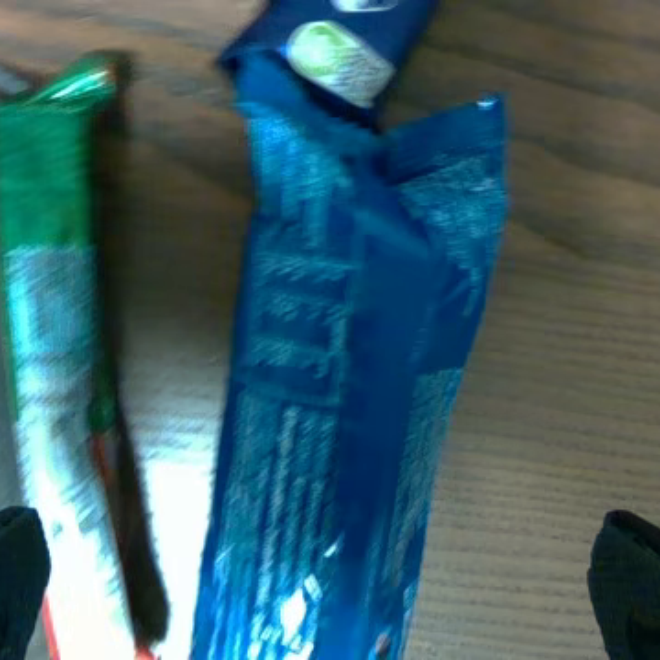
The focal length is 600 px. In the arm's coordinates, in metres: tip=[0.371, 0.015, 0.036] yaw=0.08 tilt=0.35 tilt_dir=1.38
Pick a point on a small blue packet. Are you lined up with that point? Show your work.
Small blue packet: at (380, 204)
Where the gripper would land: (306, 531)
Error right in the image ≈ 0.012 m
Error up in the image ≈ 0.054 m
Image right, in the arm's axes = (cos(yaw), sin(yaw)) = (cos(0.08), sin(0.08)) = (0.997, 0.080)
Image up, in the arm's axes = (-sin(yaw), cos(yaw)) = (-0.080, 0.997)
Move = error right * image right + error up * image up = 0.012 * (0.997, 0.080) + 0.054 * (-0.080, 0.997) = (0.008, 0.055) m
New position = tip + move = (0.371, 0.015) + (0.008, 0.055) = (0.379, 0.070) m
Distance to move = sqrt(0.008^2 + 0.055^2) = 0.056 m
Lined up (within 0.02 m)? 0.056 >= 0.02, so no
